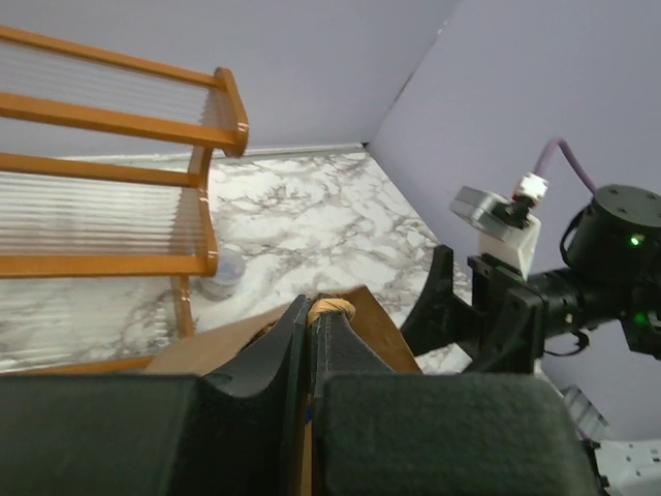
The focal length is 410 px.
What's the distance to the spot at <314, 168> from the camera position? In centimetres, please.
88.6 cm

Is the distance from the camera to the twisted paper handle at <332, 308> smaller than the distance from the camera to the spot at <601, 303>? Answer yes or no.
Yes

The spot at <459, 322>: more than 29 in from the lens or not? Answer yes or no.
No

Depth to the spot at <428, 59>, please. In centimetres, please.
90.7 cm

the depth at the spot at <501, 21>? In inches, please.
30.6 in

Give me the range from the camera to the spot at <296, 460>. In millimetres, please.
76 mm

